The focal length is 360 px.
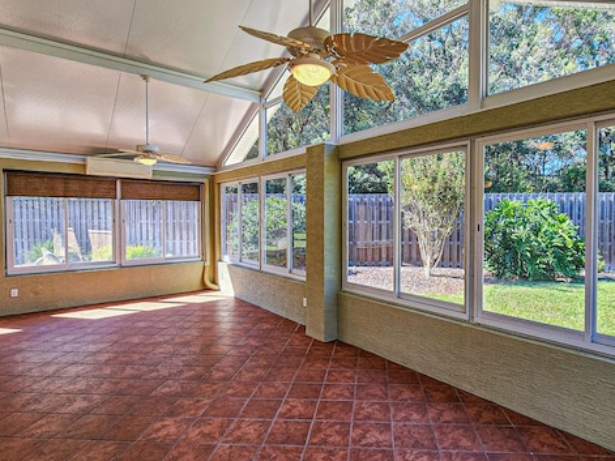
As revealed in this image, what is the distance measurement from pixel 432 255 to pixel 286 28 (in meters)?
3.51

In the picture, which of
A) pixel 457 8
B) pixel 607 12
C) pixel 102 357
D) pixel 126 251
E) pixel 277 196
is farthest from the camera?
pixel 126 251

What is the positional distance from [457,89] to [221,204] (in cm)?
530

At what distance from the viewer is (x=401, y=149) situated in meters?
3.58

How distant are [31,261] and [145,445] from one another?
4.95m

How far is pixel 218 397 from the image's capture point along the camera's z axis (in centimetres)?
312

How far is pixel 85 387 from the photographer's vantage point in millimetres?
3441

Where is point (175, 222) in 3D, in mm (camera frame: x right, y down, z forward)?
(-2514, -170, 7338)

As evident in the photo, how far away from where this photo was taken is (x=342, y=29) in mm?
4167

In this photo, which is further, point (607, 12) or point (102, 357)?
point (102, 357)

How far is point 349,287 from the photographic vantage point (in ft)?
14.0

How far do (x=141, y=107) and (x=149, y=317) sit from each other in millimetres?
3079

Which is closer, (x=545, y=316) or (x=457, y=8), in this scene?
(x=545, y=316)

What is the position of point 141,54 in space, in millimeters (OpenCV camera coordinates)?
(-1995, -2172, 4593)

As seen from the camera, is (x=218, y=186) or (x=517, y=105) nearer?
(x=517, y=105)

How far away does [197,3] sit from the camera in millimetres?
4020

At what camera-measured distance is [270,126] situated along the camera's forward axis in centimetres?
568

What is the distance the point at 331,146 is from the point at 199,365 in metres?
2.74

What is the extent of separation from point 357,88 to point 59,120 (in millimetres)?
4944

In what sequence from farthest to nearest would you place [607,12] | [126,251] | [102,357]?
1. [126,251]
2. [102,357]
3. [607,12]

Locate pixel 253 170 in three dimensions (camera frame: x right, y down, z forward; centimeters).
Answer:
(-84, -100, 602)

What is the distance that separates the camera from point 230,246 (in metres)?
7.06

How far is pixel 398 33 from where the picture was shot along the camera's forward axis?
3599 millimetres
